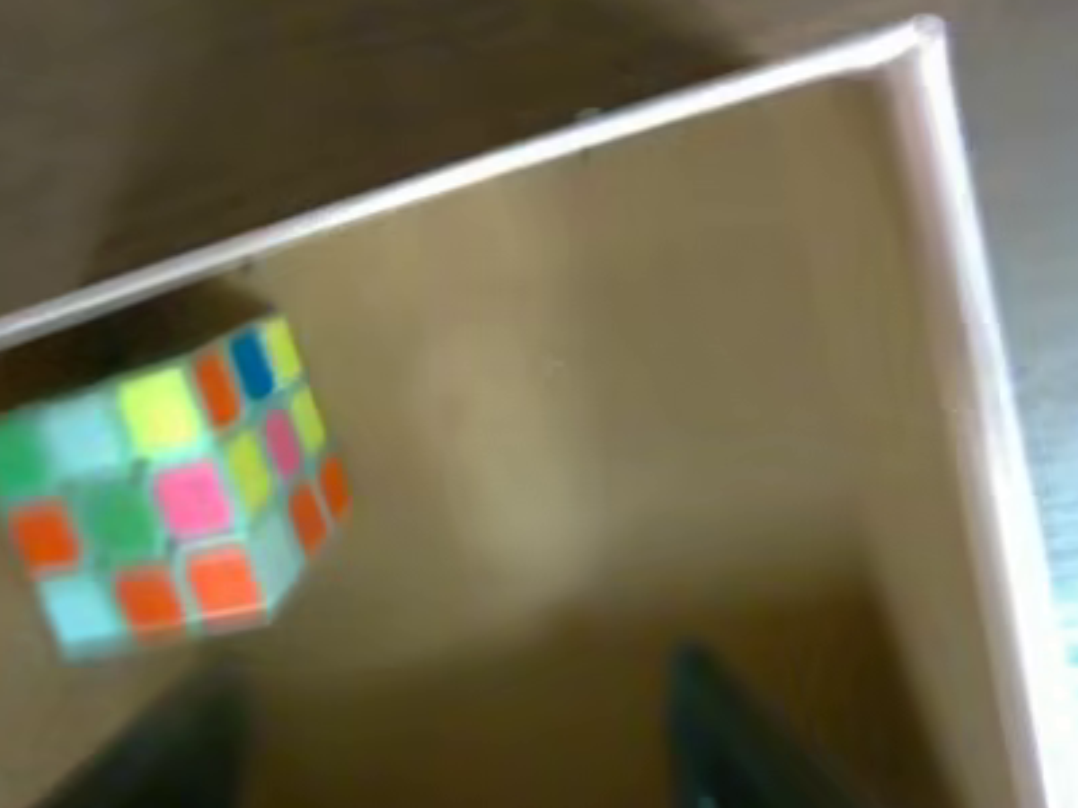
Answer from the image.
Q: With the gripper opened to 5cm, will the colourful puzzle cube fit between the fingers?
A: no
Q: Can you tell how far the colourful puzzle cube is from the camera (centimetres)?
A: 18.1cm
